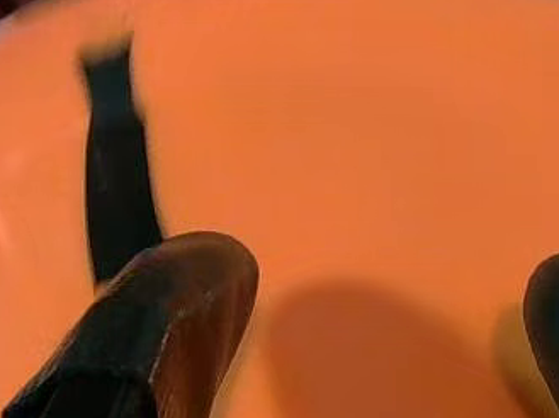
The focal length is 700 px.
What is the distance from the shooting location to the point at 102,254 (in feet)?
0.513

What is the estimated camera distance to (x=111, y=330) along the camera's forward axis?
2.81 inches

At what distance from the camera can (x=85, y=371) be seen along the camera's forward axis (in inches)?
2.62

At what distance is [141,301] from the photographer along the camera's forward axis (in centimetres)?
7.6

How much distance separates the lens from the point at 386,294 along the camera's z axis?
121 mm

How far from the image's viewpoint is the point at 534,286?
94 mm

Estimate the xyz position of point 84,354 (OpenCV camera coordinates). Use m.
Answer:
(-0.019, 0.014, 0.068)

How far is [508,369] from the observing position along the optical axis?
4.15 inches

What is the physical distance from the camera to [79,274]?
154mm

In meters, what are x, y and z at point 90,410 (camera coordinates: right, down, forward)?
(-0.017, 0.018, 0.063)

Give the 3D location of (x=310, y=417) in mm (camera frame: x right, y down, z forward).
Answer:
(5, 33, 109)

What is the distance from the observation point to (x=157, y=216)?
159mm
